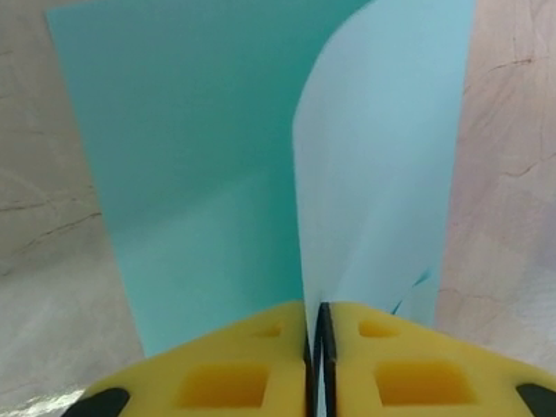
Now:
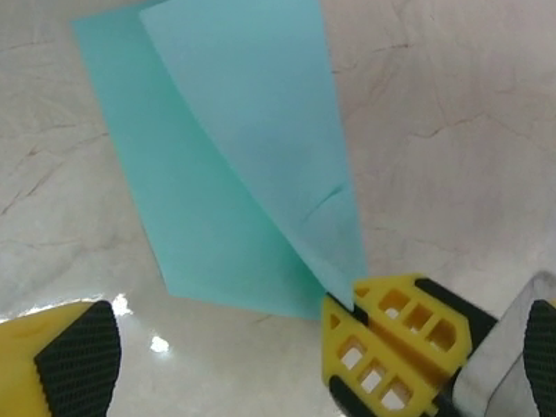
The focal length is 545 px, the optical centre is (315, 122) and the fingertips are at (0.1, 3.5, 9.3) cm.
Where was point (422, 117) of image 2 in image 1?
[520, 152]
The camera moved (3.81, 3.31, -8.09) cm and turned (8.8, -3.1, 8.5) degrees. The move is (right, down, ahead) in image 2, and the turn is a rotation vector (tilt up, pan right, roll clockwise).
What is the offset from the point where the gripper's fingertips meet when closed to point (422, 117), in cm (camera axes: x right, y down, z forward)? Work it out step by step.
Match in image 1: (520, 152)
Lens distortion: small
With the camera's turn undone = (520, 152) rotated by (-8.8, 3.1, -8.5) degrees = (567, 204)
Parallax in x = 567 − 422 = 145 px
Pixels from centre = 567 − 315 = 252 px
Depth = (focal length × move right − pixels from centre × move ahead) ÷ parallax = (545 × 3.81 − 252 × (-8.09)) ÷ 145 = (2076.45 − (-2038.68)) ÷ 145 = 4115.13 ÷ 145 = 28.4 cm
Right of the camera = (x − centre x) × depth ÷ focal length = (422 − 315) × 28.4 ÷ 545 = 5.6 cm
Down from the camera = (y − centre y) × depth ÷ focal length = (117 − 122) × 28.4 ÷ 545 = -0.3 cm
From the fingertips = (right, down, depth) − fingertips = (5.6, -0.3, 28.4) − (0.1, 3.5, 9.3) = (5.5, -3.8, 19.1) cm
Between the fingers? no
